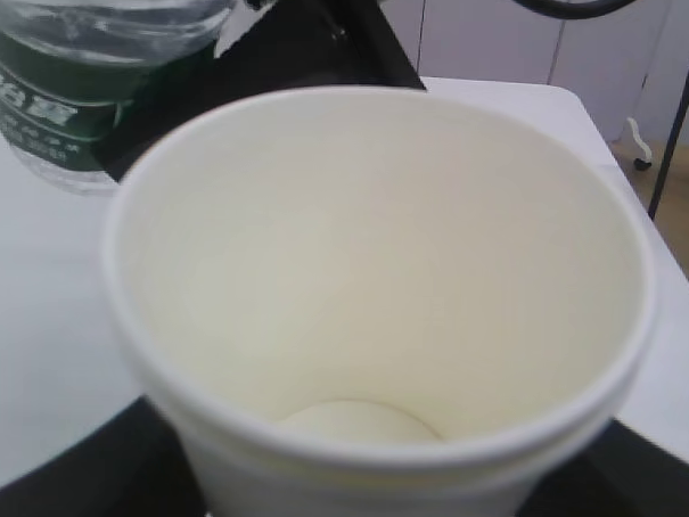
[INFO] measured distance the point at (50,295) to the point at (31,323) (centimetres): 1.9
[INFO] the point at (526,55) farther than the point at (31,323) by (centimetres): 133.4
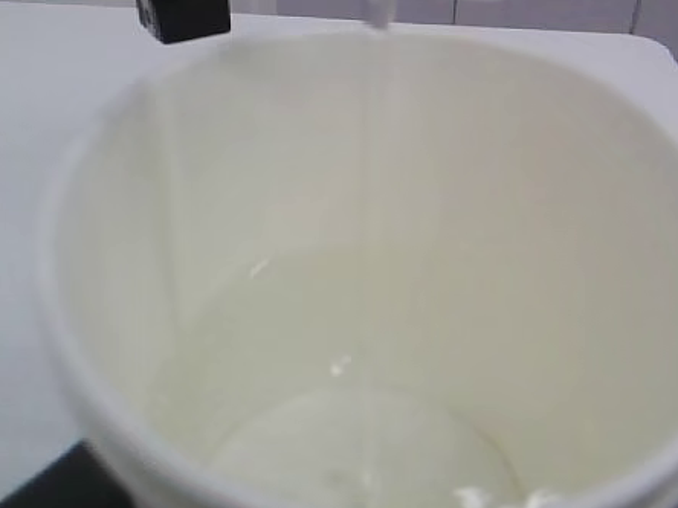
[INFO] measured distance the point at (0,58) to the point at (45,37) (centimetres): 4.8
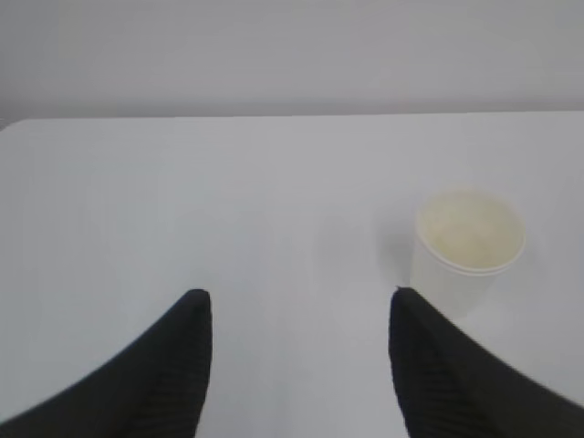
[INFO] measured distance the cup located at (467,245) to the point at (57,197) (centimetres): 38.2
